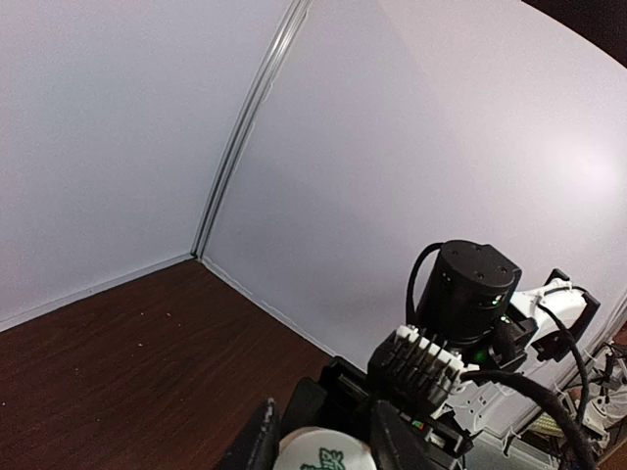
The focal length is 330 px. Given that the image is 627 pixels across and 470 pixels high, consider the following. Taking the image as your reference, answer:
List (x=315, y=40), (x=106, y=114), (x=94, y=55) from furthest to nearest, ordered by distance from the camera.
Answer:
1. (x=315, y=40)
2. (x=106, y=114)
3. (x=94, y=55)

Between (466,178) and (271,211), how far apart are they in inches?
18.53

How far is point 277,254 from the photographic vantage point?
2.741 feet

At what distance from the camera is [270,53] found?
0.714 m

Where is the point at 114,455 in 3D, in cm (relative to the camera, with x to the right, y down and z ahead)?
(-29.1, 29.4, 33.3)

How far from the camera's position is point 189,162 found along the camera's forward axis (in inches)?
27.55

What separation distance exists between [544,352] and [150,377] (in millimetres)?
639

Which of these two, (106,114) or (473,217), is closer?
(106,114)

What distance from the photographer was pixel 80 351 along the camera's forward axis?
1.457 feet

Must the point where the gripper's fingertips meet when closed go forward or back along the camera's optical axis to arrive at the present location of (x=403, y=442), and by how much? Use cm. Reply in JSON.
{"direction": "back", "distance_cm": 2.5}

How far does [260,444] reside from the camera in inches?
2.69

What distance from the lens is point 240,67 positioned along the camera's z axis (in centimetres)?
66.7

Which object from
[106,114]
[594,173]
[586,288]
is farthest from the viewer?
[586,288]

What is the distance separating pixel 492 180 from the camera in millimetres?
622

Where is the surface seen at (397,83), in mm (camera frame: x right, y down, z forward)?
(164, -354, 652)

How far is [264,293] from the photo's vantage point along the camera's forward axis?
2.865 ft

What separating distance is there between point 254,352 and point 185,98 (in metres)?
0.546

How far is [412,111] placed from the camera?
0.653 m

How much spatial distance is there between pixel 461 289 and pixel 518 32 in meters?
0.681

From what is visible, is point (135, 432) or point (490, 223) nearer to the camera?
point (135, 432)

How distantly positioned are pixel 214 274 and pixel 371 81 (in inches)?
24.33

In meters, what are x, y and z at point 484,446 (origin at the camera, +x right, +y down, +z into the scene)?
(0.409, 0.506, 0.658)

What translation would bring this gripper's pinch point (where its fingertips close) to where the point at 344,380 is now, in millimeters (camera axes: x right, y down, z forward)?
(13, 31, 100)

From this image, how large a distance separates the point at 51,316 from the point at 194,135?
0.483m

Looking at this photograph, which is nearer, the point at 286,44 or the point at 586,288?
the point at 586,288

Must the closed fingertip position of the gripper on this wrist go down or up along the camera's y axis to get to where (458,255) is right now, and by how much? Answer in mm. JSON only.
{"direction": "up", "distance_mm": 46}

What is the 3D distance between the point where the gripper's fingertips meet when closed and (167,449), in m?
0.449
